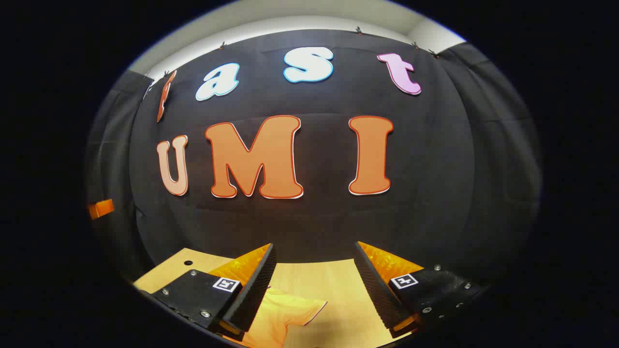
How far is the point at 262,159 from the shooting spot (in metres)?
0.497

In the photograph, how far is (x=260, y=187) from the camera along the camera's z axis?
516mm

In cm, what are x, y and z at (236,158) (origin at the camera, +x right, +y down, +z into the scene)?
(-26.0, -7.9, 49.8)

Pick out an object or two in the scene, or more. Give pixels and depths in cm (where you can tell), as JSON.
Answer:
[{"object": "shirt", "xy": [285, 311]}, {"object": "table", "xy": [333, 280], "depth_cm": 47.3}]

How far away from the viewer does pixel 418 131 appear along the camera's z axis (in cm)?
45.2

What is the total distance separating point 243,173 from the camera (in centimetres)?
50.9

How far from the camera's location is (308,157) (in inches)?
19.31

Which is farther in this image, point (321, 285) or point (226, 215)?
point (226, 215)

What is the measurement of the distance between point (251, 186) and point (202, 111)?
423 millimetres

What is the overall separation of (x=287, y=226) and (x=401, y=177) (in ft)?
1.526

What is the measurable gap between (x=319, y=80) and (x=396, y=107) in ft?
0.981

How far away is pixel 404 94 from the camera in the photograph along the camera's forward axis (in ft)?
1.420

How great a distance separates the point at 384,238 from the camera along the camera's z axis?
0.549 metres

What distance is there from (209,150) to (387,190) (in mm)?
684

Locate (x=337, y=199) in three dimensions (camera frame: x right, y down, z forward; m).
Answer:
(0.092, 0.084, 0.517)

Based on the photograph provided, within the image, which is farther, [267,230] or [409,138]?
[267,230]

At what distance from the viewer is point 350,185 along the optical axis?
0.503m
